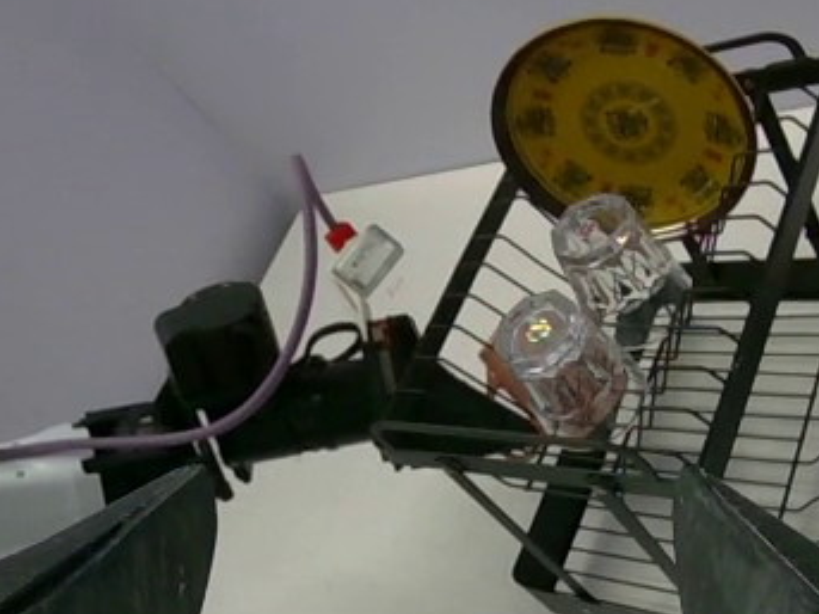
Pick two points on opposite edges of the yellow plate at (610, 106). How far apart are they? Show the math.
Real size ≈ 14.5 cm
Edge pixels: (495, 99), (752, 143)
Size in the image = √((752 − 495)² + (143 − 99)²) = 261 px
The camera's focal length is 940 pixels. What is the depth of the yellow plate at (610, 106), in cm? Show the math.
Distance = focal length × real size ÷ size in the image = 940 × 14.5 ÷ 261 = 52.2 cm
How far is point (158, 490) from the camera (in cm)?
13.3
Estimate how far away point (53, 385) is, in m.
1.036
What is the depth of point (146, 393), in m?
1.124
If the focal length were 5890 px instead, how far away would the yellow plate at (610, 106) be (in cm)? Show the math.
Distance = focal length × real size ÷ size in the image = 5890 × 14.5 ÷ 261 = 327.2 cm
